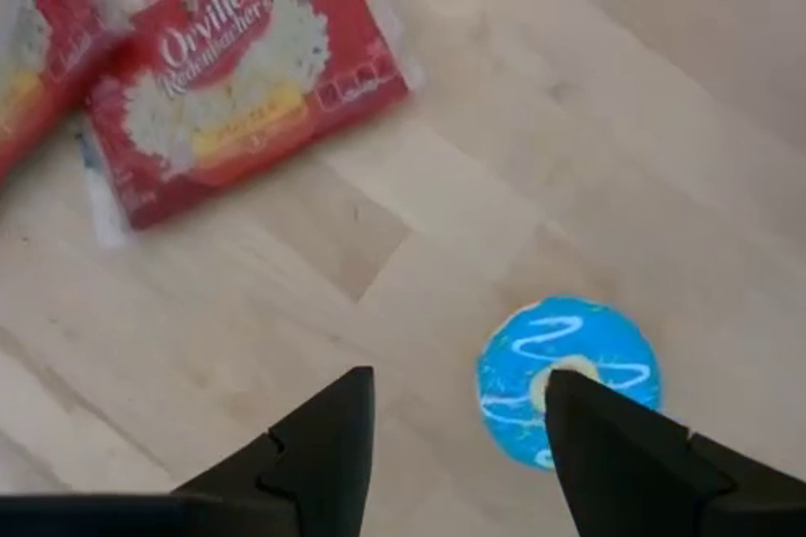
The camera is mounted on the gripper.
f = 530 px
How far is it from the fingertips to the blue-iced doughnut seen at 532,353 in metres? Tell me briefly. 0.143 m away.
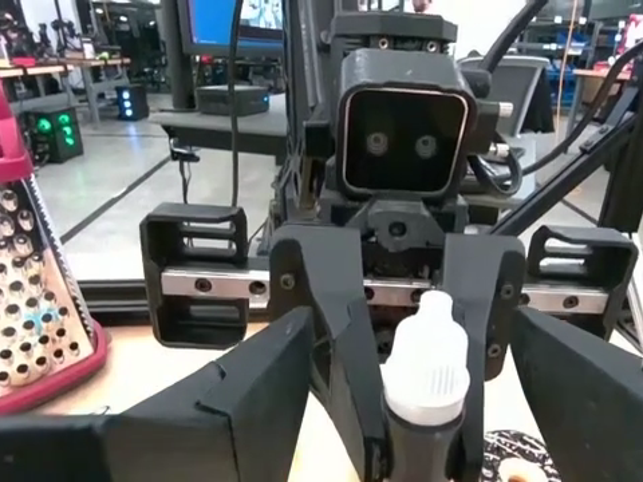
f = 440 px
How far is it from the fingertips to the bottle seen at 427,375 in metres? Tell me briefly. 0.022 m away.
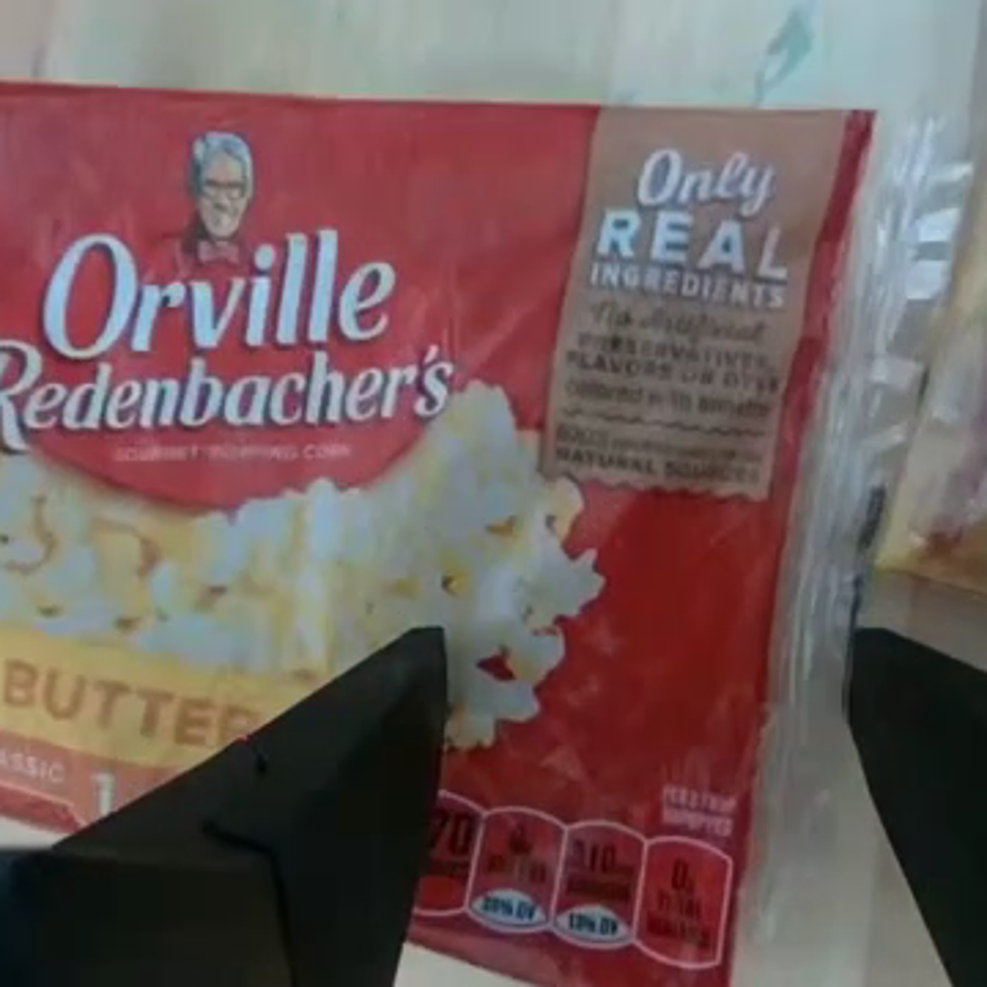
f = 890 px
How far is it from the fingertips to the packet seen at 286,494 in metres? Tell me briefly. 0.048 m away.
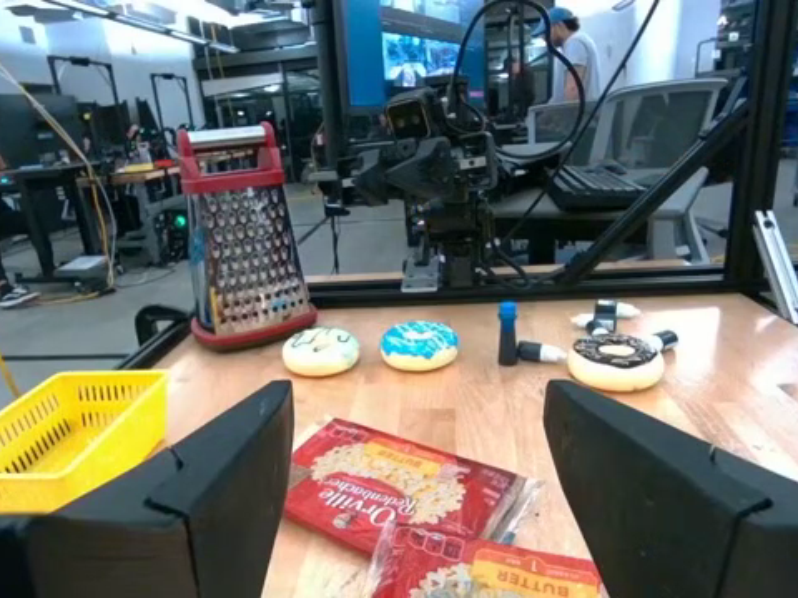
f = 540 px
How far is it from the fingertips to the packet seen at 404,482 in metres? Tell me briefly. 0.271 m away.
